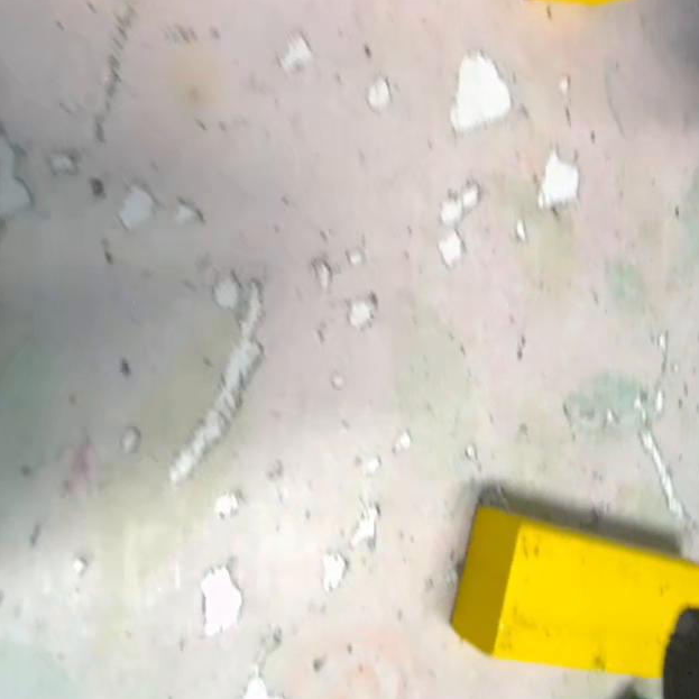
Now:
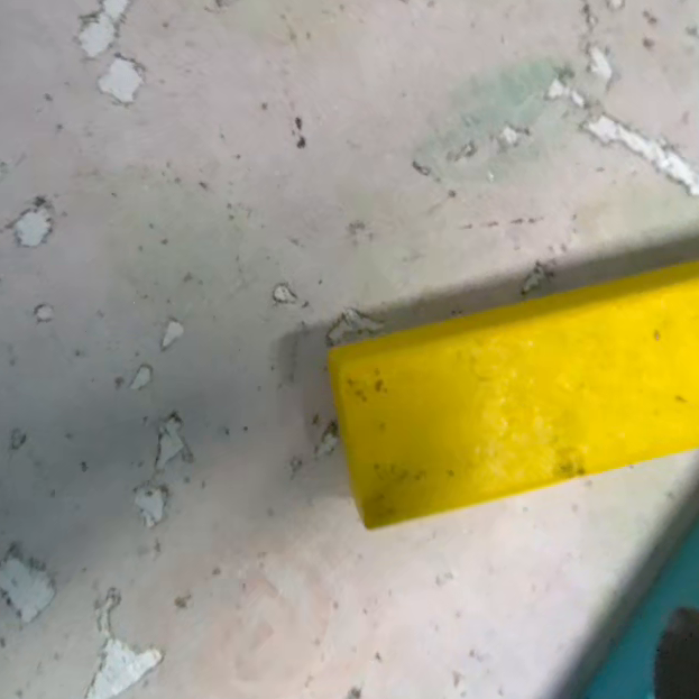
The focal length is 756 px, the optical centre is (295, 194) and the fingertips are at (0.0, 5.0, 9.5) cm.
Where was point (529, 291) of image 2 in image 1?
[585, 525]
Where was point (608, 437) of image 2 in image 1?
[620, 649]
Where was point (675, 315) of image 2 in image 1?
[672, 582]
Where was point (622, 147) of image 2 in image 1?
[650, 458]
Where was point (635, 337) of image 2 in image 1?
[652, 586]
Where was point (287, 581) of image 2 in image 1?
[387, 677]
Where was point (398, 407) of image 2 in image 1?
[539, 571]
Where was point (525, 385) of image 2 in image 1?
[597, 590]
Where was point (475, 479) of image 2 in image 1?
[554, 645]
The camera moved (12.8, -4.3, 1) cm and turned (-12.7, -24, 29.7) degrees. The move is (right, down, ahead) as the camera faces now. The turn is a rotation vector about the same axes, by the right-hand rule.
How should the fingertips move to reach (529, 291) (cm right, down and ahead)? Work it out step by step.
In image 1: (585, 525)
Lens distortion: small
Without the rotation = (585, 525) rotated by (12.7, 24, -29.7) degrees = (1143, 93)
Disparity in x = 1143 − 529 = 614 px
Pixels from centre = 1143 − 295 = 848 px
Depth = (focal length × move right − pixels from centre × move ahead) / disparity = (756 × 12.8 − 848 × 1) / 614 = (9676.8 − 848) / 614 = 8828.8 / 614 = 14.4 cm
Right of the camera ≈ 4.5 cm
Down from the camera ≈ 1.7 cm
From the fingertips = (right, down, depth) − fingertips = (4.5, 1.7, 14.4) − (0.0, 5.0, 9.5) = (4.5, -3.3, 4.9) cm
Between the fingers? no
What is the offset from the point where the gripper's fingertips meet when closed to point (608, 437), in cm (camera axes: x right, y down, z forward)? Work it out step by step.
In image 1: (620, 649)
Lens distortion: small
Without the rotation = (620, 649) rotated by (12.7, 24, -29.7) degrees = (1268, 210)
Disparity in x = 1268 − 608 = 660 px
Pixels from centre = 1268 − 295 = 973 px
Depth = (focal length × move right − pixels from centre × move ahead) / disparity = (756 × 12.8 − 973 × 1) / 660 = (9676.8 − 973) / 660 = 8703.8 / 660 = 13.2 cm
Right of the camera ≈ 5.5 cm
Down from the camera ≈ 3.9 cm
From the fingertips = (right, down, depth) − fingertips = (5.5, 3.9, 13.2) − (0.0, 5.0, 9.5) = (5.5, -1.1, 3.7) cm
Between the fingers? no
